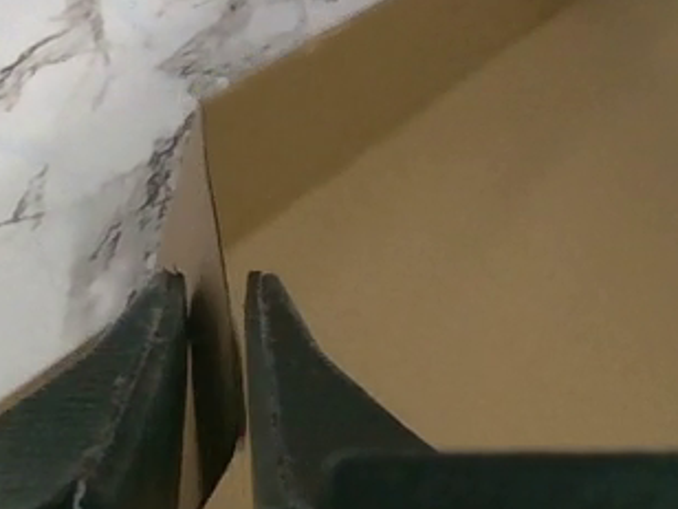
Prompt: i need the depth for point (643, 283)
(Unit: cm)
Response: 30.2 cm

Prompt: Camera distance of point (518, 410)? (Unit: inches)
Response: 10.5 in

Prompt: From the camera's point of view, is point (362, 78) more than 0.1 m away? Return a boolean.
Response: true

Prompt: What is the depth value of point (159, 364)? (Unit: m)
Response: 0.111 m

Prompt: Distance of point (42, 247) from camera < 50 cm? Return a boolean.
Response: true

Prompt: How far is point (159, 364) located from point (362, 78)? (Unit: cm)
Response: 12.2 cm

